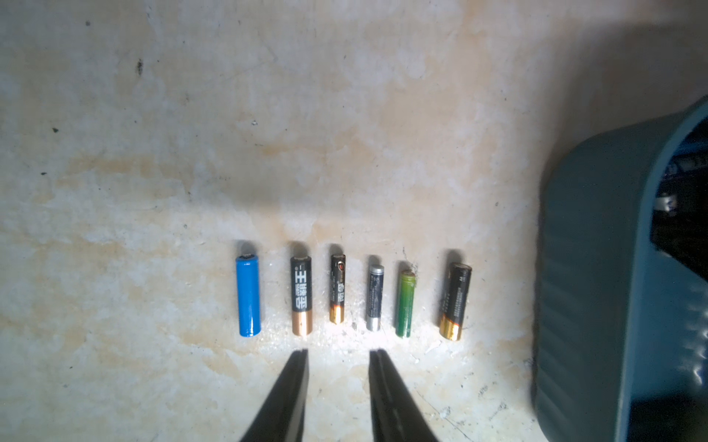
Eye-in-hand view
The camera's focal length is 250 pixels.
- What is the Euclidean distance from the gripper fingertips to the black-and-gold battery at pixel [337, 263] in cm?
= 7.0
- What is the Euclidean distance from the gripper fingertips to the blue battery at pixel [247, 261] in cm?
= 8.9
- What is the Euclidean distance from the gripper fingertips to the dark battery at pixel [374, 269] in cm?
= 7.4
